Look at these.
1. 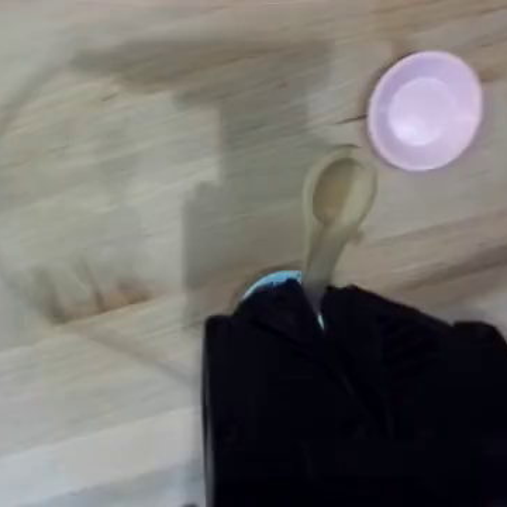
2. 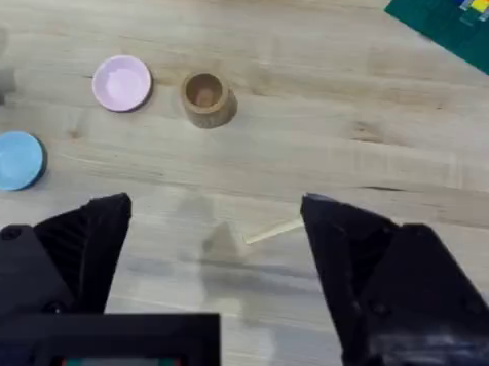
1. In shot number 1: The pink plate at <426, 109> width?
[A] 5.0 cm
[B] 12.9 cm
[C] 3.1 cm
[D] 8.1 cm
D
